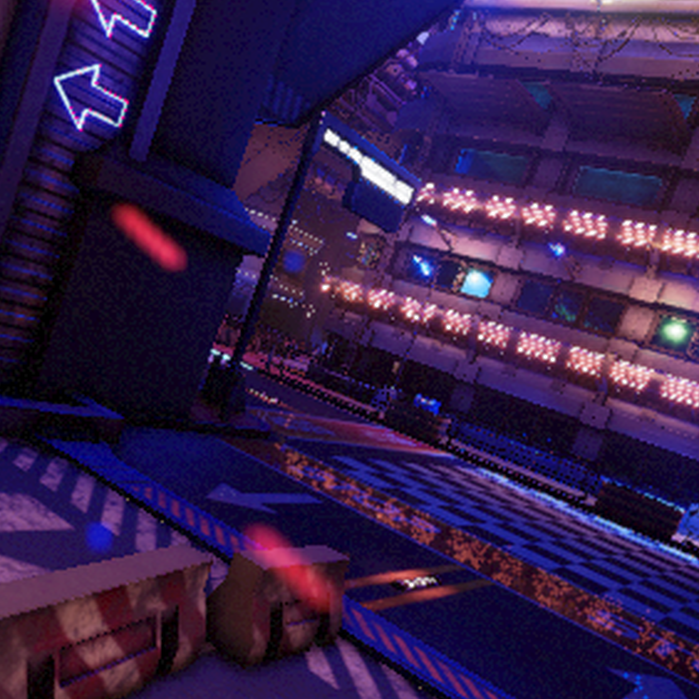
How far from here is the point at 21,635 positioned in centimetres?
418

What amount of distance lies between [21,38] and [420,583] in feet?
30.5

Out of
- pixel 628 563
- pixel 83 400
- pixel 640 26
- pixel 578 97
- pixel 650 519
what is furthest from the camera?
pixel 640 26

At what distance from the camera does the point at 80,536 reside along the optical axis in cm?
772

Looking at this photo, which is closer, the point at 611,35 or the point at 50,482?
the point at 50,482

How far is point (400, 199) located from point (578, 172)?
502 inches

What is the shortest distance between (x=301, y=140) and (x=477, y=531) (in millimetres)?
35494

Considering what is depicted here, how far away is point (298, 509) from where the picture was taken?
12.3m

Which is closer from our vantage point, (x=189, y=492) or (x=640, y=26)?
(x=189, y=492)

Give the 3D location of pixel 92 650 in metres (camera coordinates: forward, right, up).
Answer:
(4.86, -1.67, -1.96)

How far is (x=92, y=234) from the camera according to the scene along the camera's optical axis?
39.5ft

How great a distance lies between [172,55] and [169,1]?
0.80 m

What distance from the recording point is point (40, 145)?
11.2 metres

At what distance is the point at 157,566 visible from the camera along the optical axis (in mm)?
5557

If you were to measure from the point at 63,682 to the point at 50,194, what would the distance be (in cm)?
878

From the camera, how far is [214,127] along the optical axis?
558 inches

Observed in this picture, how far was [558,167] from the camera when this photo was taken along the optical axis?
108 ft

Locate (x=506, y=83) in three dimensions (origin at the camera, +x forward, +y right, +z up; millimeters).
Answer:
(29336, 5145, 9191)

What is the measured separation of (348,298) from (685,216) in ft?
42.5

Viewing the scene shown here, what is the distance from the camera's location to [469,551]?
1395cm

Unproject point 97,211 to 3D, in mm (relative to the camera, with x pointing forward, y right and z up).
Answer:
(12002, -3978, 2149)

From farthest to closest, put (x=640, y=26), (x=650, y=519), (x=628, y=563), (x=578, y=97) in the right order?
(x=640, y=26), (x=578, y=97), (x=650, y=519), (x=628, y=563)
